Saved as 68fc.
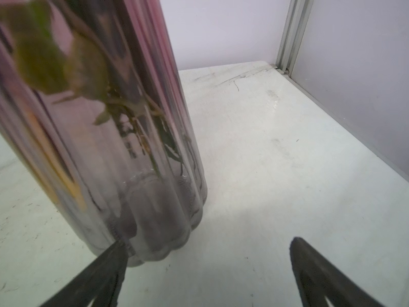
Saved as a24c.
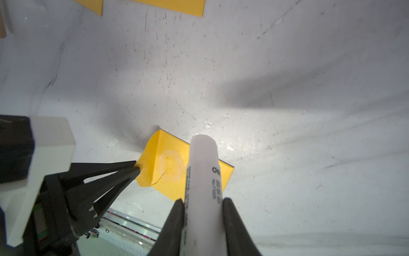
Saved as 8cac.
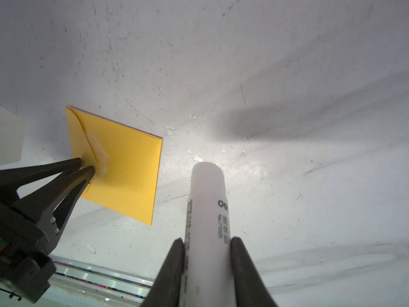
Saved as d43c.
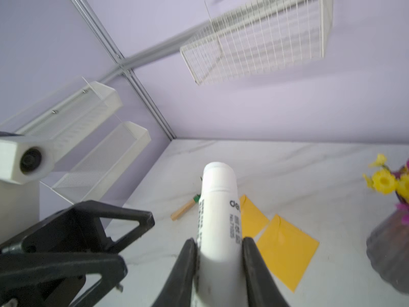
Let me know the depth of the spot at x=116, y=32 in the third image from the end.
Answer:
roughly 177mm
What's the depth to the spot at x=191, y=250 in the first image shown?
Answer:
roughly 141mm
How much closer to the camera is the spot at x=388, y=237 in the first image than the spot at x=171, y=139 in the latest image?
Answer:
850mm
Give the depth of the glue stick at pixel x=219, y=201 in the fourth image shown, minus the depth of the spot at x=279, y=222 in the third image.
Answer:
-77mm
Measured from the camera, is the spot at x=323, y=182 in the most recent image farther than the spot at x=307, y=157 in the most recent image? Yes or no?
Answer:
no
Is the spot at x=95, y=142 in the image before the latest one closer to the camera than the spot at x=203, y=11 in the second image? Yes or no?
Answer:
no
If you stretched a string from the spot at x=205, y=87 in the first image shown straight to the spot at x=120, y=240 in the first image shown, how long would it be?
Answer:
roughly 275mm
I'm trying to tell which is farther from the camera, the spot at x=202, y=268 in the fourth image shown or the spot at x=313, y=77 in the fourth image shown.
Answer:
the spot at x=313, y=77 in the fourth image shown
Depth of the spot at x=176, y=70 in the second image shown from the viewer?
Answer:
roughly 165mm
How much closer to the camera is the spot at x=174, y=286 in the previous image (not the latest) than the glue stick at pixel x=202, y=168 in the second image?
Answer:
31mm
